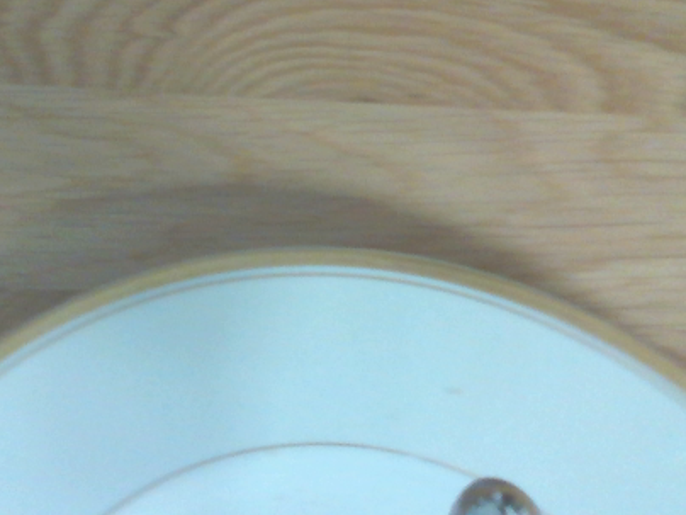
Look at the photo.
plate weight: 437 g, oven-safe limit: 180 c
Q1. What's the depth to pixel (539, 7)?
A1. 255 mm

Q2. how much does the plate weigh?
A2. 437 g

Q3. Roughly how far is pixel (554, 135) from the wooden table at (408, 50) in the actual scene?
A3. 41 mm

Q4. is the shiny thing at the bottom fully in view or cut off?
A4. cut off by the edge

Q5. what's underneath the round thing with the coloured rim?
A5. a wooden surface

Q6. how far away is pixel (415, 514) from the camera in this shot
A6. 235 mm

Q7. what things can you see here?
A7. a plate, a wooden surface and part of a small shiny object

